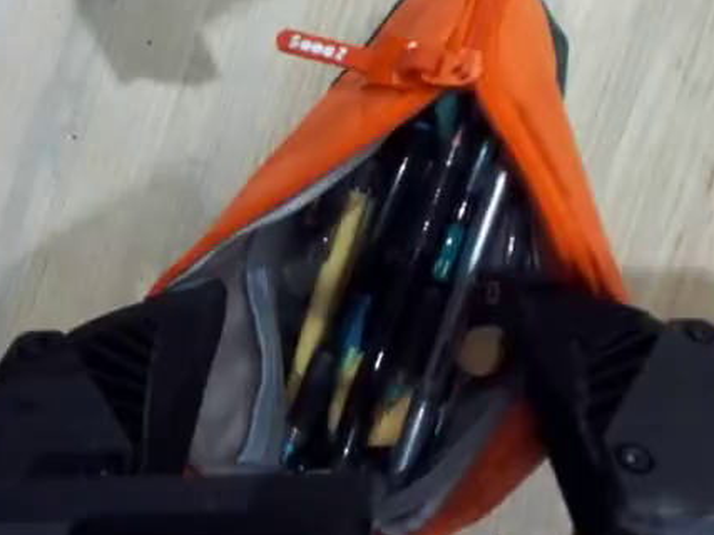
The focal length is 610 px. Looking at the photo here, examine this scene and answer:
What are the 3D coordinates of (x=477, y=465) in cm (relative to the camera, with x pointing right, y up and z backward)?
(4.1, -6.7, -20.8)

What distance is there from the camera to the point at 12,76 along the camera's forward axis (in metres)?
0.301

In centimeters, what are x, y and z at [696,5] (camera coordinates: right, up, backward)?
(14.3, 11.0, -25.3)

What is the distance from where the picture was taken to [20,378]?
0.154 m

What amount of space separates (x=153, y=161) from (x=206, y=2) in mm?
79

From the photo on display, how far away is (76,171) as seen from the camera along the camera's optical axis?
0.977ft

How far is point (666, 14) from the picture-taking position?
0.835ft

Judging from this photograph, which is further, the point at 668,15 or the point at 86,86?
the point at 86,86

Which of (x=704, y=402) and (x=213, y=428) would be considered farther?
(x=213, y=428)

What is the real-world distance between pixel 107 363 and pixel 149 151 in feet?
0.503

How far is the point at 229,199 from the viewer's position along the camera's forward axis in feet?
0.940

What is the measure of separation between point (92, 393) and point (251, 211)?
0.233ft

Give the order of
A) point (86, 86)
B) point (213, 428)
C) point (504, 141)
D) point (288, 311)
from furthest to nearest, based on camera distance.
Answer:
point (86, 86) → point (288, 311) → point (213, 428) → point (504, 141)

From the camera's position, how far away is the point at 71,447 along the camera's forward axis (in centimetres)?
13.7

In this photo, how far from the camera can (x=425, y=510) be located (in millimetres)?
213

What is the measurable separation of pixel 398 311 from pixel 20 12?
240mm

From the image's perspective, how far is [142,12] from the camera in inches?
11.39

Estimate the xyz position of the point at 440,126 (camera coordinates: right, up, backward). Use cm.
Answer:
(3.0, 5.0, -21.5)

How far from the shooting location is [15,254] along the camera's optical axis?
0.998 feet

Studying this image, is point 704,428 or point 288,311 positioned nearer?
point 704,428

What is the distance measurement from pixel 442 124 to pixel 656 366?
0.351 feet

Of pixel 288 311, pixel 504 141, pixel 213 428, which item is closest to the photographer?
pixel 504 141

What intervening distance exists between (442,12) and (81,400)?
0.545ft
